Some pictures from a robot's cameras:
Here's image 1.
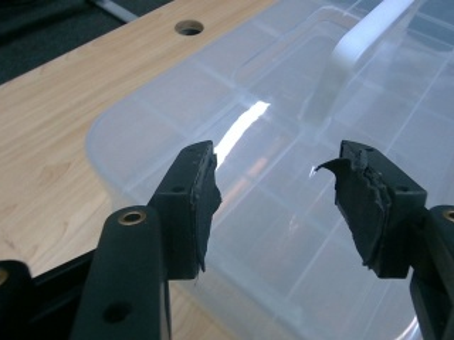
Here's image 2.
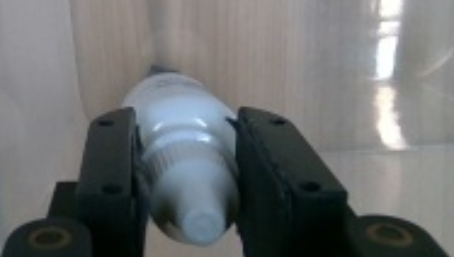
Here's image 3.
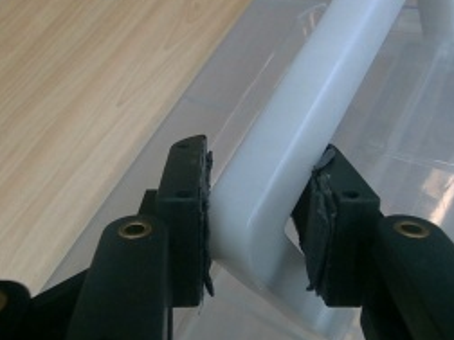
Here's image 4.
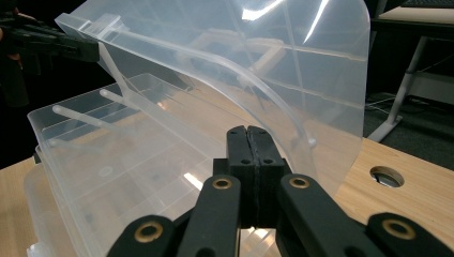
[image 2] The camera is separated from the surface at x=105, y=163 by 8.4 cm.
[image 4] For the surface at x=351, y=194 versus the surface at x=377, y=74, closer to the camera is the surface at x=351, y=194.
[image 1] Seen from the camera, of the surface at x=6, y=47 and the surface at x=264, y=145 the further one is the surface at x=6, y=47.
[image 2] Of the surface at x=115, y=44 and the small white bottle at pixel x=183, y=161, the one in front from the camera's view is the small white bottle at pixel x=183, y=161.
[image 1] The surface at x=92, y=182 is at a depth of 35.8 cm.
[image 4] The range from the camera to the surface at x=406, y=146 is 138.5 cm.
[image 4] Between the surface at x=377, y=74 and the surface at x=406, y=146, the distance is 70.7 cm.
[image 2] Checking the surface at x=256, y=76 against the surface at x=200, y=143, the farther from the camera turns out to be the surface at x=256, y=76.
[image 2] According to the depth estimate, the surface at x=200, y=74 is 17.7 cm from the camera.
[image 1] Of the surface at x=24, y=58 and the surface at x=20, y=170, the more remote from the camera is the surface at x=24, y=58.
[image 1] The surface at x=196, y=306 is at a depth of 28.2 cm.
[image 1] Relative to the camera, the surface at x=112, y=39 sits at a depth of 51.2 cm.
